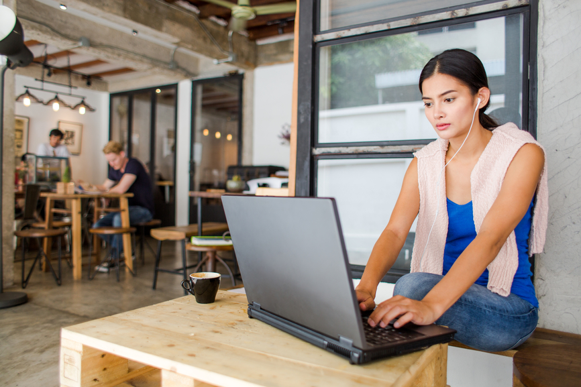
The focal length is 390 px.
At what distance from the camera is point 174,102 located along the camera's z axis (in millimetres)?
7953

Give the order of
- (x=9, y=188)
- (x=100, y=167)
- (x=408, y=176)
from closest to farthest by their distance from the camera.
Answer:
(x=408, y=176), (x=9, y=188), (x=100, y=167)

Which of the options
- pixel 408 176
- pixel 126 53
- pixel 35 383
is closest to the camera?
pixel 408 176

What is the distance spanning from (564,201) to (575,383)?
866 millimetres

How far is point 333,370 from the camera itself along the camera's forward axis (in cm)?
68

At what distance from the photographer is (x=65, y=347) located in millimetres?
902

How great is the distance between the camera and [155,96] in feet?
26.9

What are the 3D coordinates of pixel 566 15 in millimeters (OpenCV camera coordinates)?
(1065, -688, 1494)

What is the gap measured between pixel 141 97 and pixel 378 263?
848 cm

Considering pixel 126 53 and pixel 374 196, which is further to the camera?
pixel 126 53

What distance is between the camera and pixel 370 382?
2.09 ft

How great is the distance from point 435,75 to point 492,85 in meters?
0.63

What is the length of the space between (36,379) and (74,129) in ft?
25.5

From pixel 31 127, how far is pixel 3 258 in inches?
200

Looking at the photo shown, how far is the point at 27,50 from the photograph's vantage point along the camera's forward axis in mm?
3248

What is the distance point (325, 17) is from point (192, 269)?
3.25 metres

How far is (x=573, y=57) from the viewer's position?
4.86 feet

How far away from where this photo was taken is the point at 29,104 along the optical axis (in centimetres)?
659

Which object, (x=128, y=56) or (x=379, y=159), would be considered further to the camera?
(x=128, y=56)

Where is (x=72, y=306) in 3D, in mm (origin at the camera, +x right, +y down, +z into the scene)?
(-1782, 920, 3160)

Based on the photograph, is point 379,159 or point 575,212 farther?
point 379,159

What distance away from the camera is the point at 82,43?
18.5ft

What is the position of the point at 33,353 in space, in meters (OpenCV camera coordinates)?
(-1.49, 0.93, 2.25)
